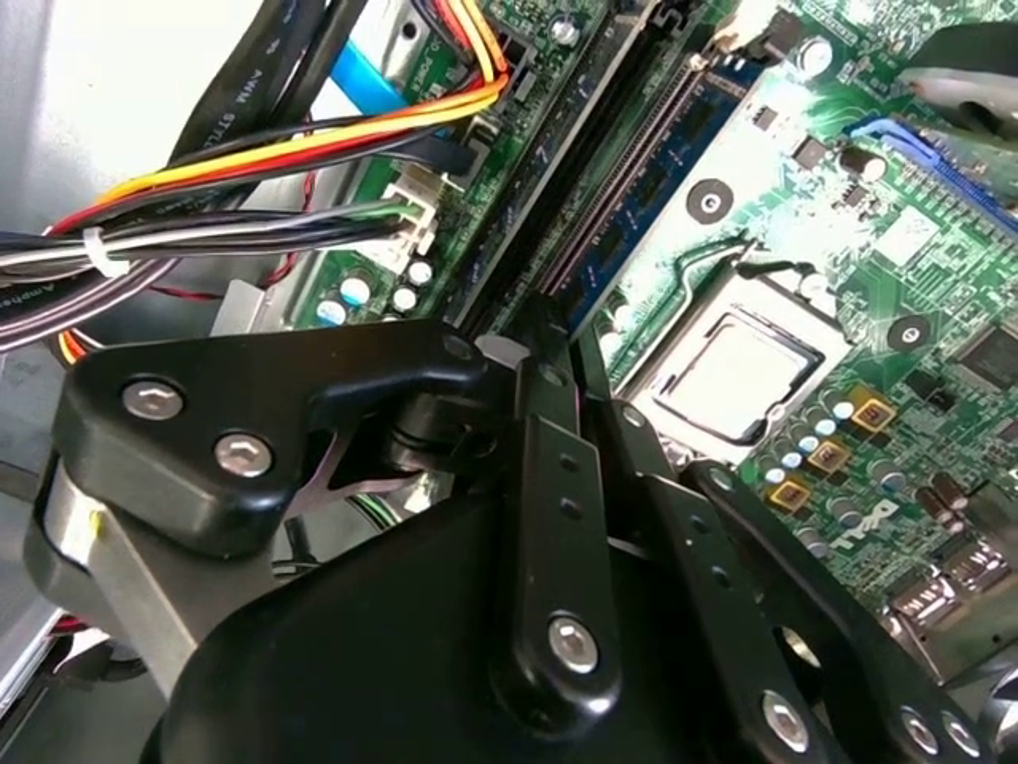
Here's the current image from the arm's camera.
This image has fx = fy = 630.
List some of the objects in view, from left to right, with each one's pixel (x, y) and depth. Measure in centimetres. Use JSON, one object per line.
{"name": "white cable tie", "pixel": [94, 247], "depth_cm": 10.9}
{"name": "multicolored wire bundle", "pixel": [132, 220], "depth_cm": 11.2}
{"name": "black cable", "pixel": [242, 97], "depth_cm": 10.2}
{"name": "black cable", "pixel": [295, 529], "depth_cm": 23.3}
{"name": "black cable", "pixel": [334, 29], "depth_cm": 10.1}
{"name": "blue cable", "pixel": [361, 83], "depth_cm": 11.3}
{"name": "white power connector", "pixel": [415, 187], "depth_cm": 14.2}
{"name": "blue RAM stick", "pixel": [708, 99], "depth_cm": 14.3}
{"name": "black cable", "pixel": [745, 269], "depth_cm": 16.8}
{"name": "blue RAM stick", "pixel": [893, 134], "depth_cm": 13.9}
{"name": "green motherboard", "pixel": [923, 287], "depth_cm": 17.3}

